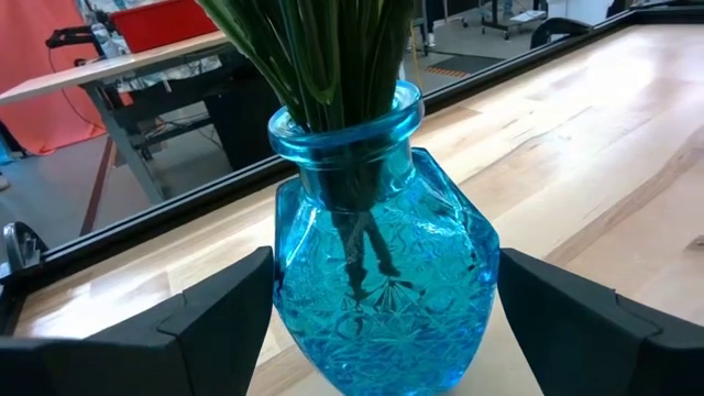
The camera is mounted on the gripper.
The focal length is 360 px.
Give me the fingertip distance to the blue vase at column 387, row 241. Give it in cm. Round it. 2 cm
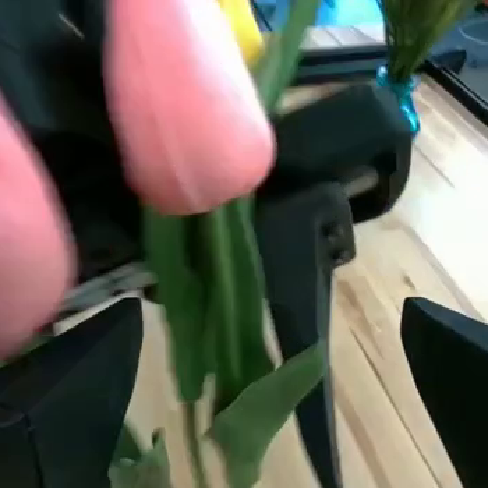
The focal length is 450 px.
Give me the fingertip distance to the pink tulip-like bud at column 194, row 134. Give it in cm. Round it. 5 cm
